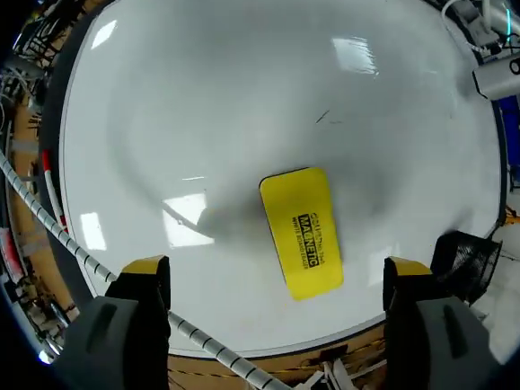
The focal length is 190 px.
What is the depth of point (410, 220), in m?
0.177
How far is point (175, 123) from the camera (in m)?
0.147
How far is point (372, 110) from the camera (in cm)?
16.6
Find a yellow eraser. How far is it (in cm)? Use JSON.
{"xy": [296, 201], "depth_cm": 13.6}
